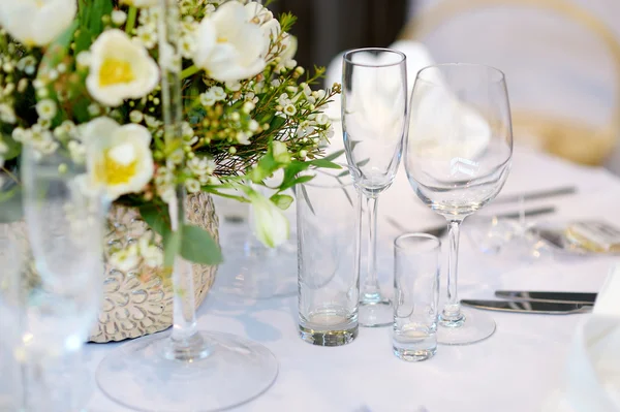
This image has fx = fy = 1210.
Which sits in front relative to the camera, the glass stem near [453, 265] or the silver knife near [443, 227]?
glass stem
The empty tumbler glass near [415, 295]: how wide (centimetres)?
3.2
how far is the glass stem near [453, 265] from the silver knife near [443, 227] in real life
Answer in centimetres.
21.7
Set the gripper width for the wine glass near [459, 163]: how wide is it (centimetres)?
7.8
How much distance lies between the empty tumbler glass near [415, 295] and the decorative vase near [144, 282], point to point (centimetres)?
19.7
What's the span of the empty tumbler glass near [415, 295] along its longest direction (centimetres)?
9.2
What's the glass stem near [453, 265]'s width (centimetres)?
0.7
